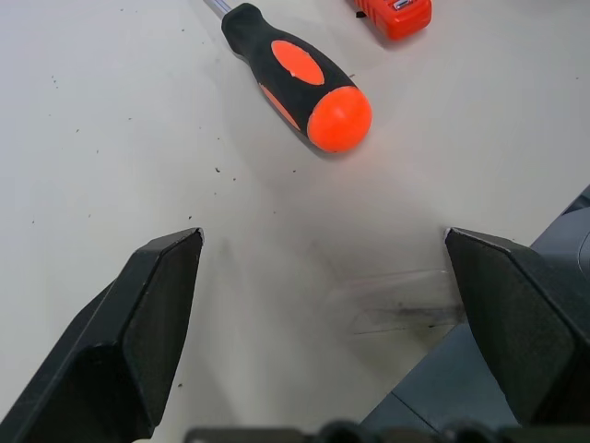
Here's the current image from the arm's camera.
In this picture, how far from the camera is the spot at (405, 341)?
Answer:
10.1 cm
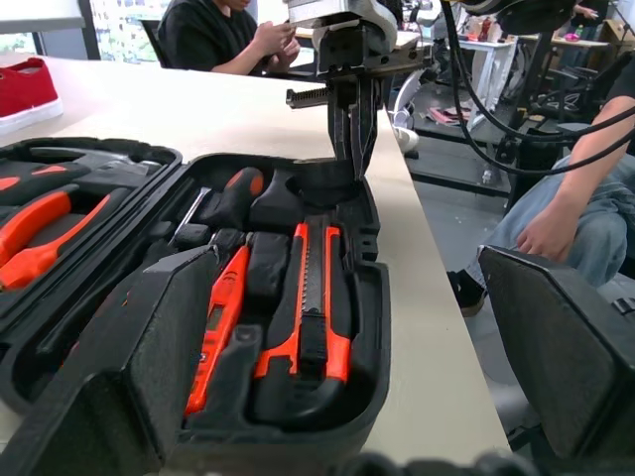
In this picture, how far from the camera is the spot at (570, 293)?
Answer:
7.0 cm
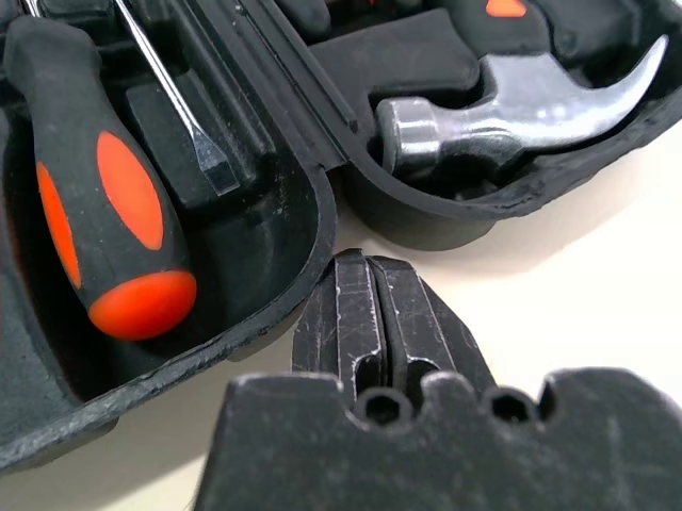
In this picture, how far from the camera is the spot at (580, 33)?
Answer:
13.9 cm
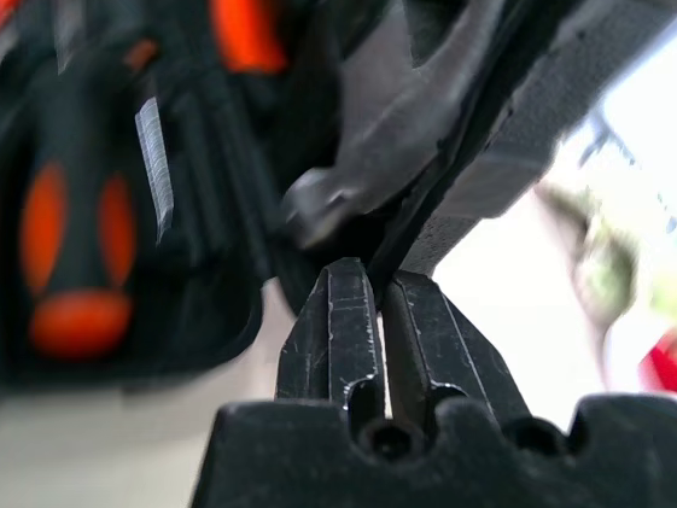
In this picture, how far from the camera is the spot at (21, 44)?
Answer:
14.1 cm
